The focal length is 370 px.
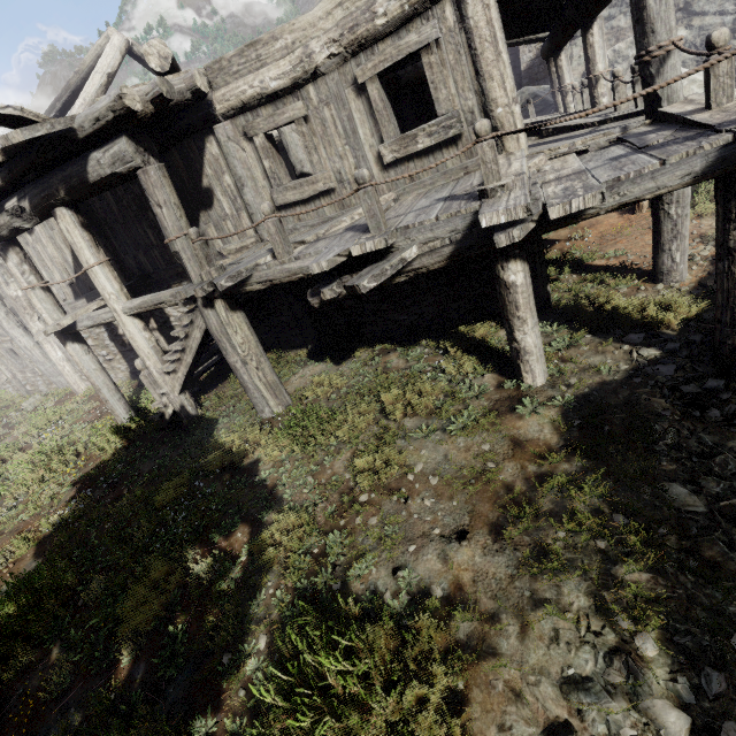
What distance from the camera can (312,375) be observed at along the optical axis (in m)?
8.14

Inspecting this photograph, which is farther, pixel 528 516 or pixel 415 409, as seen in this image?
pixel 415 409

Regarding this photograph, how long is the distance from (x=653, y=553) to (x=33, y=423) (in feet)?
54.2

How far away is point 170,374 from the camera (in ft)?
25.5

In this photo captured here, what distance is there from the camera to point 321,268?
4.62 meters

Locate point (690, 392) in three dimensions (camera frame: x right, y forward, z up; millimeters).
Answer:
(3677, 4195, -282)

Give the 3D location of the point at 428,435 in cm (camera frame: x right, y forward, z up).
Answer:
(85, 520, -95)

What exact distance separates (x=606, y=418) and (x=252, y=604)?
4603 millimetres

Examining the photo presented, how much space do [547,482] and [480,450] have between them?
0.92 meters

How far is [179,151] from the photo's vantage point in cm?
751

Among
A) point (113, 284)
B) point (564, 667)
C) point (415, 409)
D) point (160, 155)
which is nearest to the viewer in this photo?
point (564, 667)

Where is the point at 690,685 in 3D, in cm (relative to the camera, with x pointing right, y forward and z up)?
(212, 242, -209)

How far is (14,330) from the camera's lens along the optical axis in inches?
513

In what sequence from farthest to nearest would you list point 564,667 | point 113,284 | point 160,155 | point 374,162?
point 160,155 > point 113,284 > point 374,162 > point 564,667

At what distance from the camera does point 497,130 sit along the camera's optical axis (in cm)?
561

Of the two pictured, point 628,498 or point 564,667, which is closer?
point 564,667

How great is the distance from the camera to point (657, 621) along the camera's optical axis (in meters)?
2.66

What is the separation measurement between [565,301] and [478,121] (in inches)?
150

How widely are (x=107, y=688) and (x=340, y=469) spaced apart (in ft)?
11.2

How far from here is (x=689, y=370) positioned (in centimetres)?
448

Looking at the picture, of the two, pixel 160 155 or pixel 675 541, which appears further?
pixel 160 155

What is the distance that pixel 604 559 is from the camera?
10.5ft

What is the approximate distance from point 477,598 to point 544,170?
16.6ft
